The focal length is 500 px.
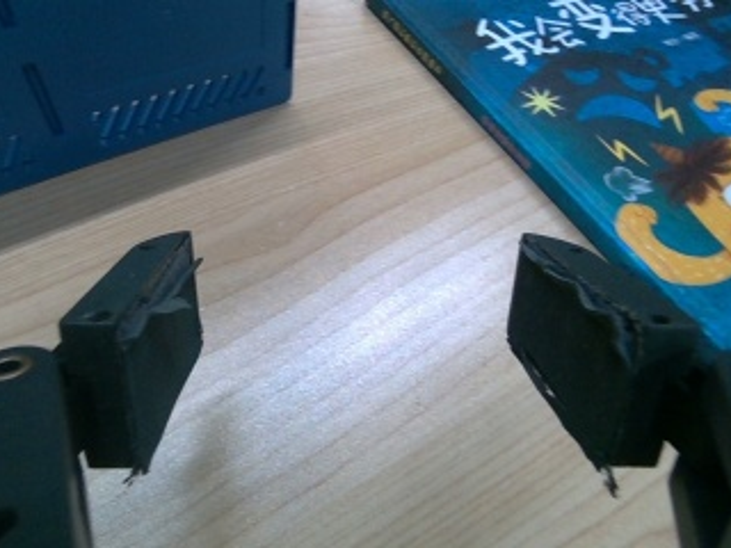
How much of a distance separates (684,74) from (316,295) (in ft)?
0.656

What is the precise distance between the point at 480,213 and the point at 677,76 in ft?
0.419

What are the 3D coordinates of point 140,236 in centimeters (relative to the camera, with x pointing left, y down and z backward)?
(7.2, -1.2, -15.3)

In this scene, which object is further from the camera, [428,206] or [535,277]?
[428,206]

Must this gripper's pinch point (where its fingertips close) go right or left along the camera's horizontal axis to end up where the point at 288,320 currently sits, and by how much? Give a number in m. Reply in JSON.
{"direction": "left", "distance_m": 0.023}

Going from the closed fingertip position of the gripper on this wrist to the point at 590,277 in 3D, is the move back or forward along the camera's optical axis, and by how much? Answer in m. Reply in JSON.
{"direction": "back", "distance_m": 0.026}

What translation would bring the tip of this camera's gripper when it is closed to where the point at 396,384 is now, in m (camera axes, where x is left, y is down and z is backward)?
(-0.008, 0.024, -0.026)

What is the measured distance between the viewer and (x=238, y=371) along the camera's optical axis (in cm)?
13.5

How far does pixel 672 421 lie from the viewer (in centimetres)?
7.5

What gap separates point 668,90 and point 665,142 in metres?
0.036

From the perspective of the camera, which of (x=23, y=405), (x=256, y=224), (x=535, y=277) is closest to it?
(x=23, y=405)

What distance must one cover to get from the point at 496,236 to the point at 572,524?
89 mm

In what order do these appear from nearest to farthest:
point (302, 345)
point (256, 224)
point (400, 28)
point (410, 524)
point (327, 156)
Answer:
point (410, 524)
point (302, 345)
point (256, 224)
point (327, 156)
point (400, 28)

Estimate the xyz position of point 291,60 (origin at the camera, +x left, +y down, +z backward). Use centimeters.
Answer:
(2.8, -7.9, -18.2)

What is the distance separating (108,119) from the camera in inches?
6.17

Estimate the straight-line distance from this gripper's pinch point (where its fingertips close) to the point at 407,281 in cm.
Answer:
4.7

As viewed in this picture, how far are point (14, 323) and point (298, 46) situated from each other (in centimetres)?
15.9

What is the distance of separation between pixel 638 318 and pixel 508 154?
0.444 ft

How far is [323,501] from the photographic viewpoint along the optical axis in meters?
0.121

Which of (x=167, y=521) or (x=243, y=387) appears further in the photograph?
(x=243, y=387)

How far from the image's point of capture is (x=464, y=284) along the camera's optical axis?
0.532 ft

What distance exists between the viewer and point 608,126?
204 millimetres

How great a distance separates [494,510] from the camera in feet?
0.414

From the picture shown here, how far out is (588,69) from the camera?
223 mm

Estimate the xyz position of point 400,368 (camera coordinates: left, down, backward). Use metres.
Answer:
(-0.010, 0.027, -0.143)

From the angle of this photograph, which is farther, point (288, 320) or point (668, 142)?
point (668, 142)

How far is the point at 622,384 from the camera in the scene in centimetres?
7.6
